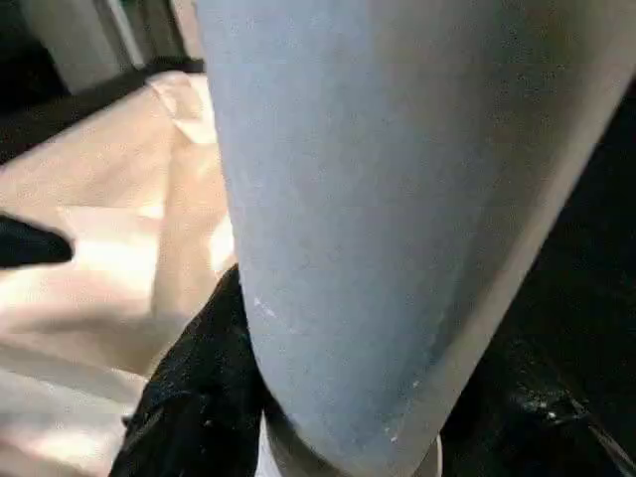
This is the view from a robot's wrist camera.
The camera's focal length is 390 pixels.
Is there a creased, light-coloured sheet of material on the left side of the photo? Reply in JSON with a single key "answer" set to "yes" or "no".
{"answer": "yes"}
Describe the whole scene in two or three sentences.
A large, pale grey, rounded object runs down from the top of the view and narrows toward the bottom, where dark gripper fingers sit on either side of it. On the left is a creased cream-coloured sheet that looks like paper or cloth, partly lit and partly in shadow. The right side is mostly very dark, and the image is somewhat blurry.
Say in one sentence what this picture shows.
A smooth, pale grey tapered object fills much of a close-up view, with dark gripper fingers near its lower end and a creased cream sheet to the left.
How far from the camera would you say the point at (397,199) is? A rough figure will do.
About 45 mm
